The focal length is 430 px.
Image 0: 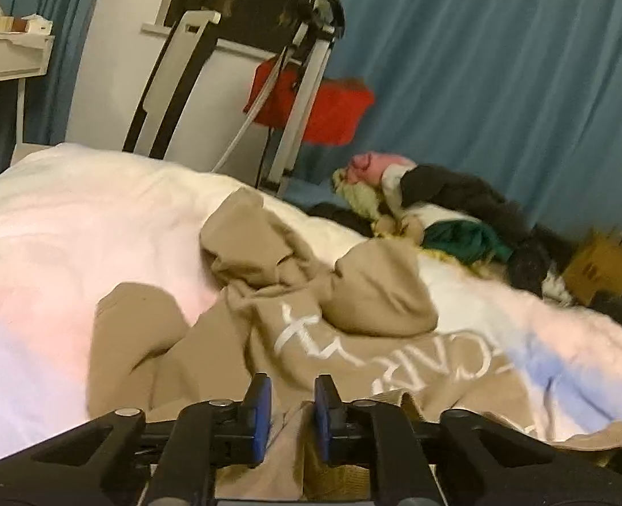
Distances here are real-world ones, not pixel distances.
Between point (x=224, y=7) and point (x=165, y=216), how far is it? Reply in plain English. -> Measured in 3D, the distance from point (x=165, y=216) to point (x=224, y=7) is 1.51 m.
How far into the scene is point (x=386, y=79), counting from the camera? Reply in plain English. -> Point (x=386, y=79) lies at roughly 1.50 m from the camera.
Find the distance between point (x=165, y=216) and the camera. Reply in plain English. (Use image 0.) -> Point (x=165, y=216) sits 0.43 m from the camera.
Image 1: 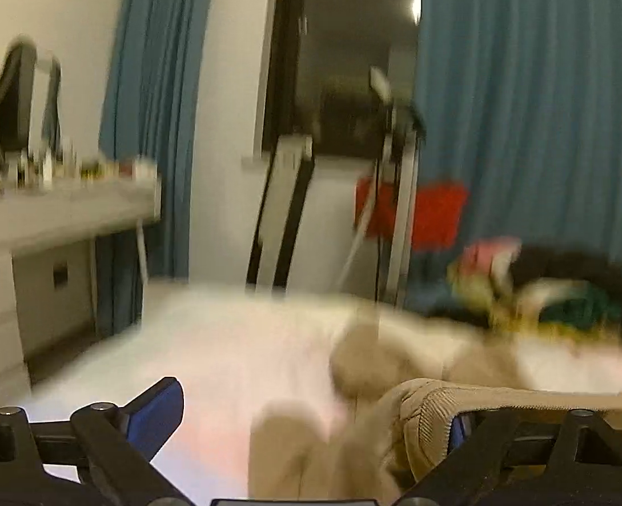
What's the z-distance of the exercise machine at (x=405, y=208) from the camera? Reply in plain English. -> Relative to the camera, the exercise machine at (x=405, y=208) sits at a depth of 1.12 m.
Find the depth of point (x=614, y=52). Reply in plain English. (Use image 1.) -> The depth at point (x=614, y=52) is 1.30 m.
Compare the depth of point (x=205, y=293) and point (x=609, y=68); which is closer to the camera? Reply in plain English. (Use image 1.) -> Between point (x=205, y=293) and point (x=609, y=68), the lens is nearest to point (x=205, y=293).
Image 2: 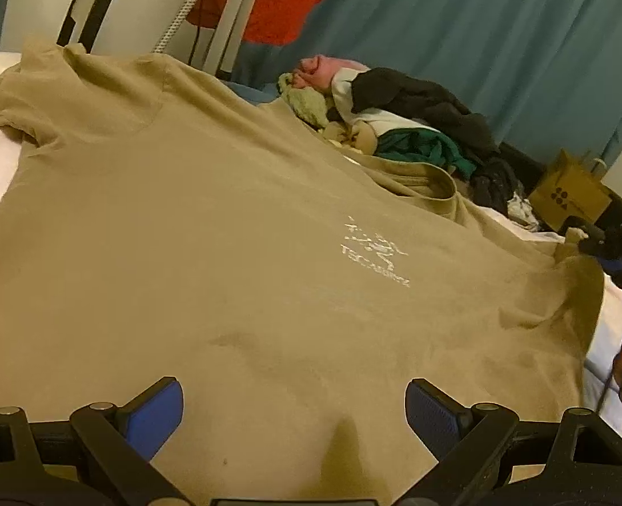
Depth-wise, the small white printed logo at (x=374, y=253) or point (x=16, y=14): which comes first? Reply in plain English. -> Comparing the small white printed logo at (x=374, y=253) and point (x=16, y=14), the smaller distance from the camera belongs to the small white printed logo at (x=374, y=253).
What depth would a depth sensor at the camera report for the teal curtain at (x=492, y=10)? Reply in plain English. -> In this image, the depth of the teal curtain at (x=492, y=10) is roughly 1.30 m.
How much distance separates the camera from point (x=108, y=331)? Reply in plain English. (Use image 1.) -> The camera is separated from point (x=108, y=331) by 1.90 m.
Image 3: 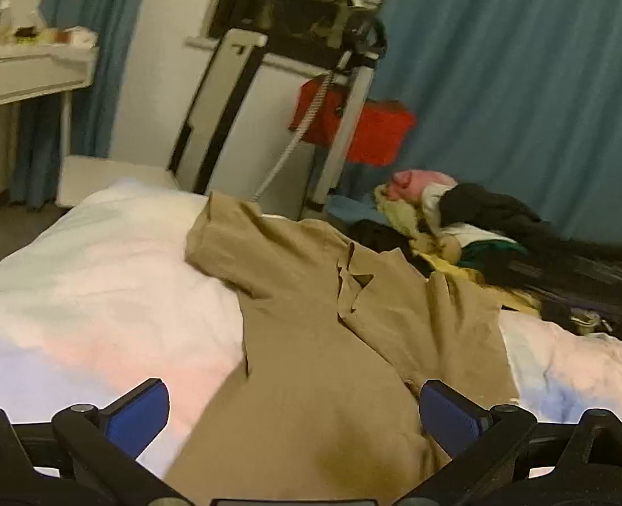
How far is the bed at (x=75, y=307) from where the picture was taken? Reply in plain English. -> The range from the camera to the bed at (x=75, y=307) is 0.36 m.
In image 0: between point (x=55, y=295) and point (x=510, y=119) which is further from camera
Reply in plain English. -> Of the two, point (x=55, y=295) and point (x=510, y=119), the farther is point (x=510, y=119).
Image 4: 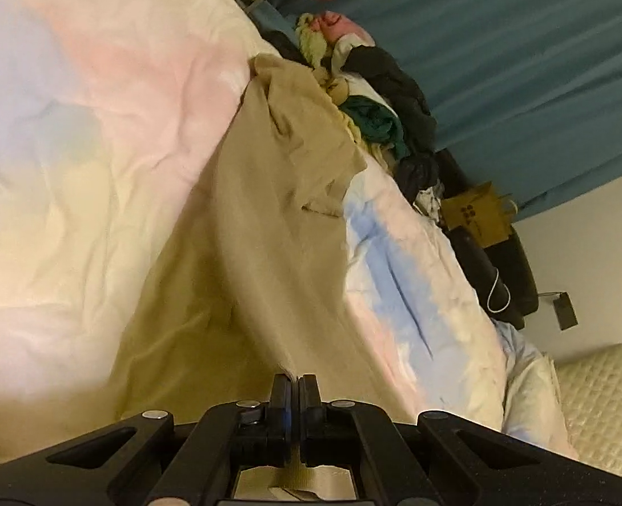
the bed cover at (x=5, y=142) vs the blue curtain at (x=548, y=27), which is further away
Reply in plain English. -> Of the bed cover at (x=5, y=142) and the blue curtain at (x=548, y=27), the one sitting further away is the blue curtain.
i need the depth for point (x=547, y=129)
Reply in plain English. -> Point (x=547, y=129) has a depth from the camera of 1.80 m.
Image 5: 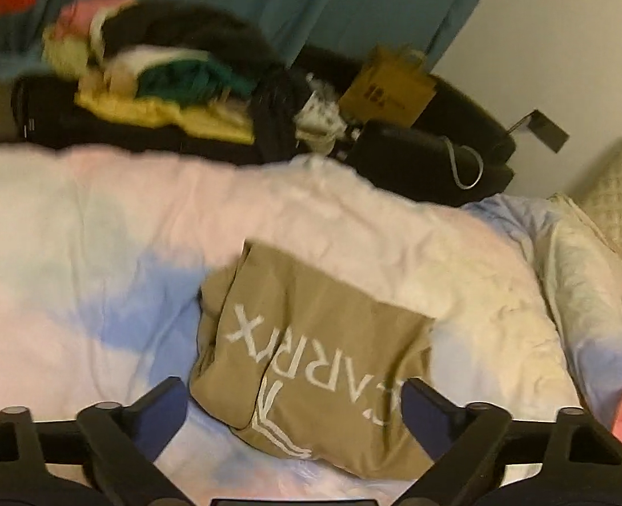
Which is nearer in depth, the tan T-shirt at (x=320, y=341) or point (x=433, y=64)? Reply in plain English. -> Out of the tan T-shirt at (x=320, y=341) and point (x=433, y=64), closest to the camera is the tan T-shirt at (x=320, y=341).
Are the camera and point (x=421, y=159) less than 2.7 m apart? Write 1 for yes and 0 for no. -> 1
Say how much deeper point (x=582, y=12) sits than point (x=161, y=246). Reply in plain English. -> The front-to-back separation from point (x=161, y=246) back to point (x=582, y=12) is 0.78 m.
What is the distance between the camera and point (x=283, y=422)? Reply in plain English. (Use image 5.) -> The camera is separated from point (x=283, y=422) by 0.31 m.
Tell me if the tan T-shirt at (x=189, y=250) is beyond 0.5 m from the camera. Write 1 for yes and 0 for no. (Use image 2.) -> 0
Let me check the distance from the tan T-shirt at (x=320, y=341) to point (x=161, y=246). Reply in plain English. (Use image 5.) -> The distance separating the tan T-shirt at (x=320, y=341) and point (x=161, y=246) is roughly 0.19 m.
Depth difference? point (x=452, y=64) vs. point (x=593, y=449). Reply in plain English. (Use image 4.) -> The depth offset of point (x=452, y=64) relative to point (x=593, y=449) is 0.43 m.
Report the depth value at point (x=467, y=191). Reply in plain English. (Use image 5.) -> The distance from the camera to point (x=467, y=191) comes out to 1.30 m.
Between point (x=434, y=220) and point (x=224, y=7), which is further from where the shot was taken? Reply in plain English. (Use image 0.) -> Of point (x=224, y=7) and point (x=434, y=220), the one with the larger depth is point (x=224, y=7).
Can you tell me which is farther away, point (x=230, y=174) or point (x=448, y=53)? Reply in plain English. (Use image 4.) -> In terms of distance to the camera, between point (x=230, y=174) and point (x=448, y=53) the larger belongs to point (x=448, y=53).
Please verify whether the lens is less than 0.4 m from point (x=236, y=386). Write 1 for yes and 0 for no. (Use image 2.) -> 1
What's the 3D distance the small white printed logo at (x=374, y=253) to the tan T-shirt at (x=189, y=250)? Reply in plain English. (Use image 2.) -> Going straight from the small white printed logo at (x=374, y=253) to the tan T-shirt at (x=189, y=250) covers 0.14 m.
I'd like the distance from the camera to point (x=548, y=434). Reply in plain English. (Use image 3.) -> The z-distance from the camera to point (x=548, y=434) is 0.08 m.
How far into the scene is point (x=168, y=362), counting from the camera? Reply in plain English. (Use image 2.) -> The distance from the camera to point (x=168, y=362) is 0.18 m.
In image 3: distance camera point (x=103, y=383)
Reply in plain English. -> The depth of point (x=103, y=383) is 0.30 m.
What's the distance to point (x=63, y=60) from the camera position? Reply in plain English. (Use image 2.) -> The estimated depth of point (x=63, y=60) from the camera is 0.33 m.
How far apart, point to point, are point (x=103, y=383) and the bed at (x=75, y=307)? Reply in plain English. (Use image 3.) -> Measured in 3D, the distance from point (x=103, y=383) to the bed at (x=75, y=307) is 0.09 m.
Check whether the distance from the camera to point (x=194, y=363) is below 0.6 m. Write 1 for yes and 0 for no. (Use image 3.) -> 1
